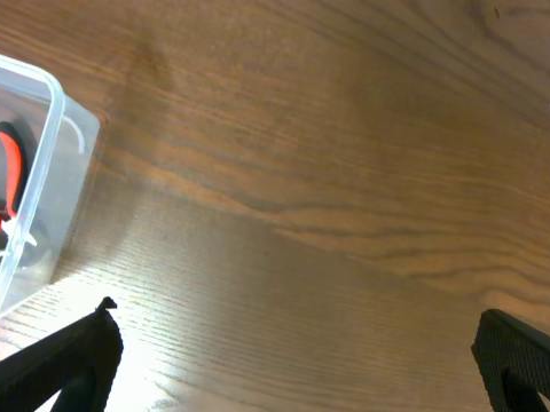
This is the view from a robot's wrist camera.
Operator: Please report the distance between the lens and pixel (416, 68).
Robot: 35.7 cm
Operator: Let me know the depth of pixel (49, 260).
Robot: 33.6 cm
Operator: Now find how far pixel (67, 337) is from pixel (55, 61).
Robot: 33.5 cm
Operator: For this image, determine the depth of pixel (55, 61).
Robot: 33.5 cm
Operator: Work out how far pixel (80, 183) is from the camera's viewpoint.
Robot: 33.8 cm
Operator: I want to know how far pixel (416, 68) is from pixel (80, 183).
Robot: 33.3 cm
